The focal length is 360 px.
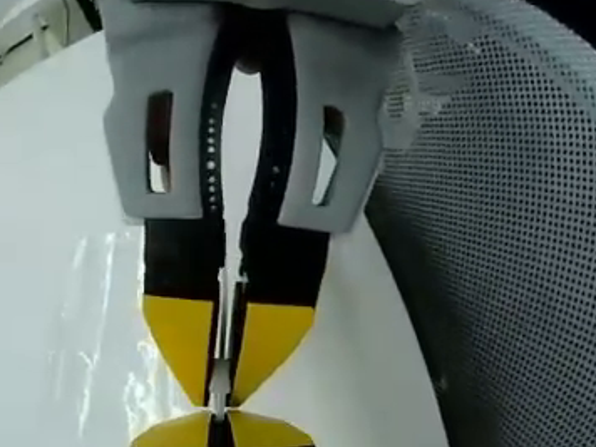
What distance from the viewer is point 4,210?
319 mm

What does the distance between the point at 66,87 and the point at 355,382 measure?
57.8 centimetres

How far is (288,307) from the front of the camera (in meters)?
0.115

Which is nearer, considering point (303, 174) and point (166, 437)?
point (166, 437)

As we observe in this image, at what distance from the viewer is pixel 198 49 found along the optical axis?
86 mm

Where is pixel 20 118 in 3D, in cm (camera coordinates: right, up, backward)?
(-44.9, 19.2, -44.1)

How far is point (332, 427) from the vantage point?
18.3 cm

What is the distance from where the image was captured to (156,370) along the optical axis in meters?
0.208

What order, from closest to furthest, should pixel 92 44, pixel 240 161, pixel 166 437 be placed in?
pixel 166 437 < pixel 240 161 < pixel 92 44

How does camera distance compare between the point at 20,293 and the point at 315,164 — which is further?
the point at 20,293

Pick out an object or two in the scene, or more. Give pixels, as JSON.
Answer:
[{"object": "clear plastic zip bag", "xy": [220, 323]}]

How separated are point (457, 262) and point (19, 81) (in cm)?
84.0

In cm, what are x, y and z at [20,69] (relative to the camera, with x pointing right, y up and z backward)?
(-271.5, 170.1, -257.0)

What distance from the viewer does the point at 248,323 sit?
4.46 inches

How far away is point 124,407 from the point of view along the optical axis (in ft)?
0.636

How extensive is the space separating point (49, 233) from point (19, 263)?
0.046 metres

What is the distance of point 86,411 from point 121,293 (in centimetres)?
9.6

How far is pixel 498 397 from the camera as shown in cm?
18.0
